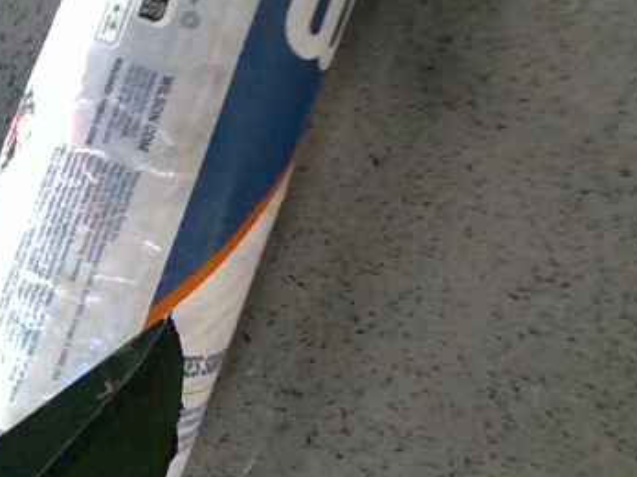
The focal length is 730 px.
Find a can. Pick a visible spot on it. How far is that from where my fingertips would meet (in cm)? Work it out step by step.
Where the fingertips would meet: at (471, 345), depth: about 10.0 cm
Can: at (138, 186), depth: about 18.8 cm
Ahead = object depth - fingertip depth = 18.8 - 10.0 = 8.8 cm
Right of the fingertips: about -7.9 cm
Down from the fingertips: about -2.1 cm
Total distance = sqrt(ahead^2 + right^2 + down^2) = sqrt(8.8^2 + (-7.9)^2 + (-2.1)^2) = 12.0 cm
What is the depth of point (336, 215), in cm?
24.8
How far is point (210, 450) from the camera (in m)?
0.251
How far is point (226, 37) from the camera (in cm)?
19.0
